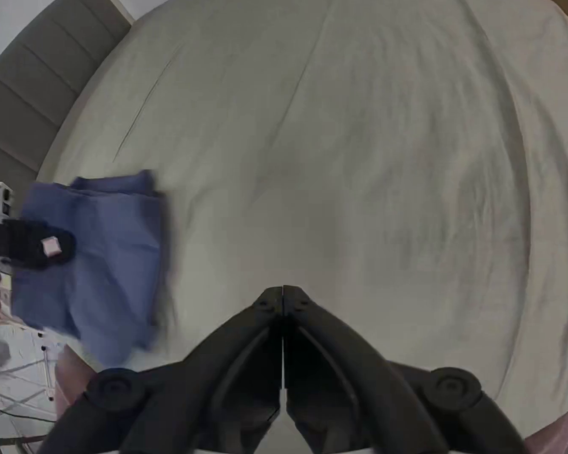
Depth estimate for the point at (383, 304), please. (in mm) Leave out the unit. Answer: 146
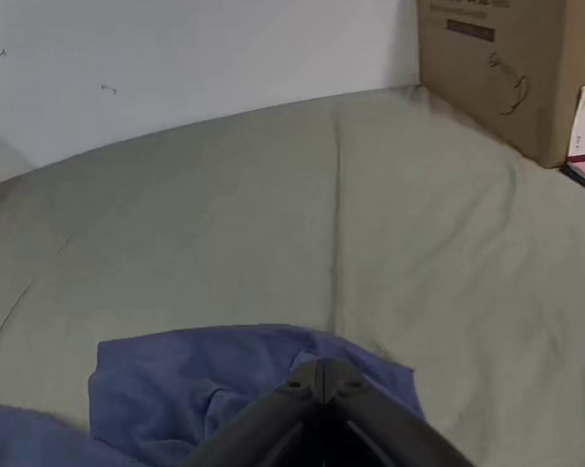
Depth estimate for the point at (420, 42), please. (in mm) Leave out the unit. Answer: 941
